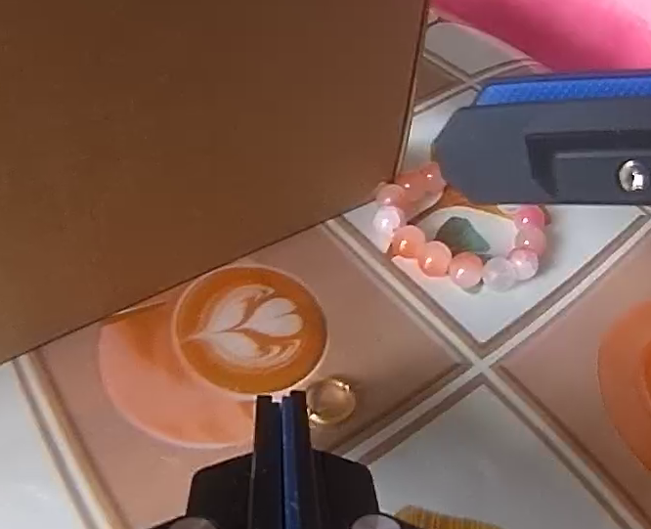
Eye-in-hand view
What's the 3D distance pixel (102, 37) to the patterned table at (550, 347)?
(A) 26 cm
(B) 13 cm
(B)
Which is closer to where the photo was taken from, pixel (102, 37) or the patterned table at (550, 347)?
(A) pixel (102, 37)
(B) the patterned table at (550, 347)
(A)
What distance separates pixel (560, 303) from the camera?
(A) 63 cm
(B) 26 cm
(C) 17 cm
(D) 41 cm
(C)
Taking pixel (35, 158) as the reference, how far behind it is pixel (106, 336) in depth?
(A) 4 cm
(B) 7 cm
(A)
Report the depth value at pixel (278, 9).
(A) 8 cm
(B) 12 cm
(B)
Work out how far pixel (387, 504) is from pixel (278, 9).
(A) 18 cm
(B) 30 cm
(C) 11 cm
(C)
Nearer to camera: pixel (387, 504), or pixel (615, 22)?
(A) pixel (615, 22)
(B) pixel (387, 504)
(B)
